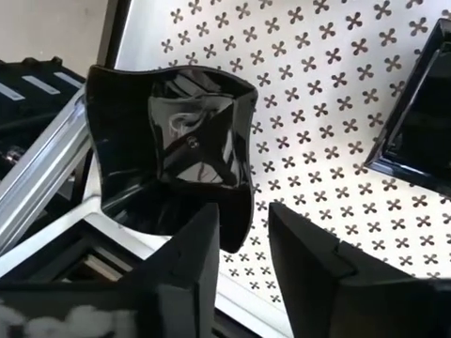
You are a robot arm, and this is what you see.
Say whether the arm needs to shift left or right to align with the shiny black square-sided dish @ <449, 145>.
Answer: right
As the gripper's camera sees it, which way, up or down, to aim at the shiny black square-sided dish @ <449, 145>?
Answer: up
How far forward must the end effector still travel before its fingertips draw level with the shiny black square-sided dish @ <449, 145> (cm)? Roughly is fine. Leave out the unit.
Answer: 3
